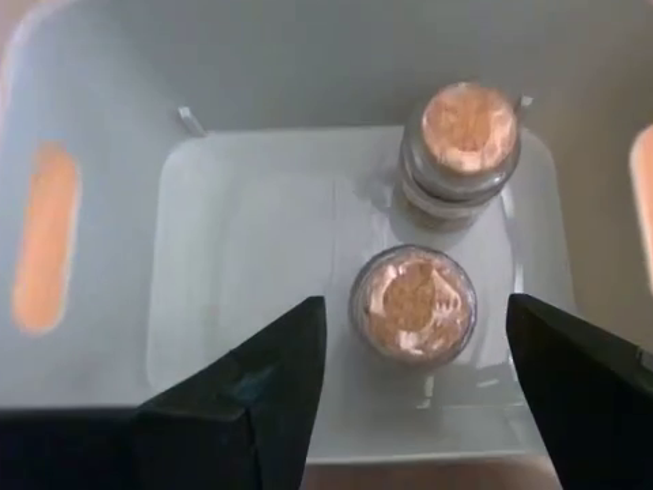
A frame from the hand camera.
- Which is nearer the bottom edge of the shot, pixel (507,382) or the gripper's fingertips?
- Pixel (507,382)
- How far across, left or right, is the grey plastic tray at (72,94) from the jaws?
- Left 106 millimeters
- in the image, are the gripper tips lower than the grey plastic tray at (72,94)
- Yes
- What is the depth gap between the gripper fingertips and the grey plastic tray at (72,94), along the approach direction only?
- 52 millimeters
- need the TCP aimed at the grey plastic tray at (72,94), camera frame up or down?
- Up
